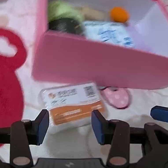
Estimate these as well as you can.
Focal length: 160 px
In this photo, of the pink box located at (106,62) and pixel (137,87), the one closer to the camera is the pink box located at (106,62).
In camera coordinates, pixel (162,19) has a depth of 33.4 cm.
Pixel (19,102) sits 21.0 cm from the camera.
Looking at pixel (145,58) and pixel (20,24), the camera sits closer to pixel (145,58).
